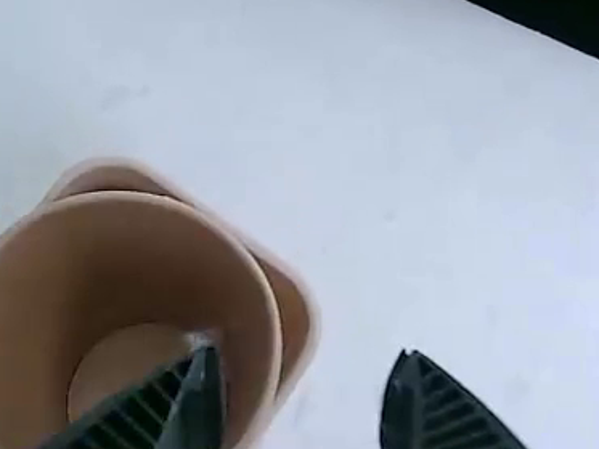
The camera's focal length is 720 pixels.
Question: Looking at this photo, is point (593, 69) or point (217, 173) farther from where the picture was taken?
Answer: Point (593, 69)

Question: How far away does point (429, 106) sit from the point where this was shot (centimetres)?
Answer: About 39.7 cm

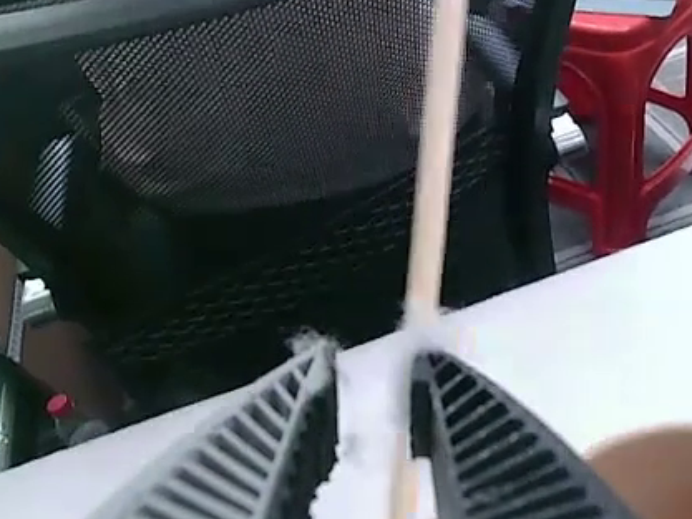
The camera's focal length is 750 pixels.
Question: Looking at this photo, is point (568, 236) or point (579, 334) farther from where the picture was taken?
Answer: Point (568, 236)

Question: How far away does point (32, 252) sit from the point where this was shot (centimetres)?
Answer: About 56.1 cm

